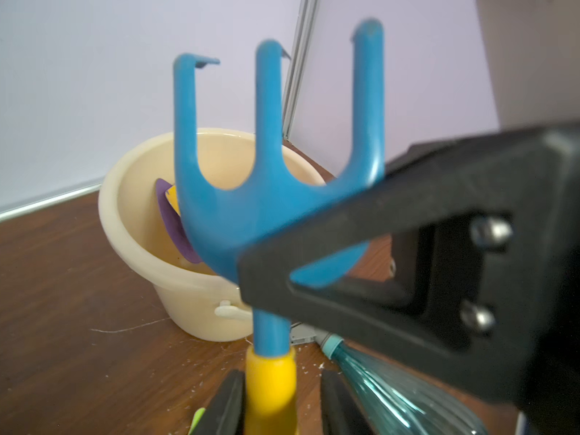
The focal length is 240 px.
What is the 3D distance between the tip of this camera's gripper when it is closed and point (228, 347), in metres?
0.252

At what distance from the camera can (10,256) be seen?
322 mm

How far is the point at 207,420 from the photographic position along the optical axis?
6.3cm

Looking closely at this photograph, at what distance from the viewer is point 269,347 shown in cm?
7.5

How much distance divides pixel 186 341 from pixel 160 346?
0.032 meters

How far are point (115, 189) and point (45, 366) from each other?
0.731 ft

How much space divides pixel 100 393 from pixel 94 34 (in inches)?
17.85

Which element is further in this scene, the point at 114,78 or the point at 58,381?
the point at 114,78

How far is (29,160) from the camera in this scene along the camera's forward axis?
0.377 metres

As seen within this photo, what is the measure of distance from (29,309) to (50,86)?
0.296 meters

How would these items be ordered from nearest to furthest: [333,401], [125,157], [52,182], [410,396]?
[333,401], [125,157], [410,396], [52,182]

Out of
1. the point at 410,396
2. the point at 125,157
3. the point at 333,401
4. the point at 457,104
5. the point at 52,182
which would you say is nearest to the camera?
the point at 333,401

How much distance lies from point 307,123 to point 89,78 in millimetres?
519

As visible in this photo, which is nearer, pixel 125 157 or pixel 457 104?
pixel 125 157

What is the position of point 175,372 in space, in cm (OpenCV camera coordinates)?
(-13.7, 17.4, 27.6)

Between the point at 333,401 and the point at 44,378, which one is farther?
the point at 44,378

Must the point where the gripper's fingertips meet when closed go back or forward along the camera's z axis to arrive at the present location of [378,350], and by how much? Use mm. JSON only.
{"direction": "back", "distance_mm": 25}

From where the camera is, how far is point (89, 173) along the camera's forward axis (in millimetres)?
449

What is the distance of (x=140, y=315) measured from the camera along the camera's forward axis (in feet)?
1.015

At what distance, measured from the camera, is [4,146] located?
1.142 feet

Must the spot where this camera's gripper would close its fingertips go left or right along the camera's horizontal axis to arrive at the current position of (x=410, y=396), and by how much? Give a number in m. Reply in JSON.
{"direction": "right", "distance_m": 0.135}

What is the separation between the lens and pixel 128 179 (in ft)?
0.736

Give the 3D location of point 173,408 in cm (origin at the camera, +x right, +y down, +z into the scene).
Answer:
(-13.0, 19.9, 25.4)

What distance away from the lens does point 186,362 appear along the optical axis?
0.938 ft

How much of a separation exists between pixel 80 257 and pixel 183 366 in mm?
221

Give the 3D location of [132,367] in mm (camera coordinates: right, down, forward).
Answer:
(-185, 165, 270)

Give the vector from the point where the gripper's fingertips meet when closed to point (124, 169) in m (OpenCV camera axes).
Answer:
(-0.149, -0.098, 0.130)
